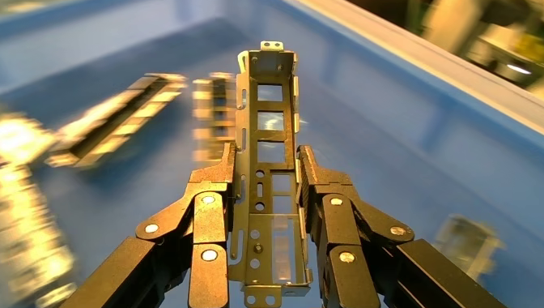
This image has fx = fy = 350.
How much distance separates the camera from point x=531, y=179, in m?
approx. 0.271 meters
Which has the larger distance to the camera, point x=371, y=298 or point x=417, y=89?
point x=417, y=89
whether point x=434, y=267 is farther from the viewer than point x=19, y=125
no
I'd like the distance from the camera to point x=124, y=155. Report lengths in m.
approx. 0.307 meters
Find the distance between point x=351, y=141 and the camera. Report lengths in m.
approx. 0.342 meters
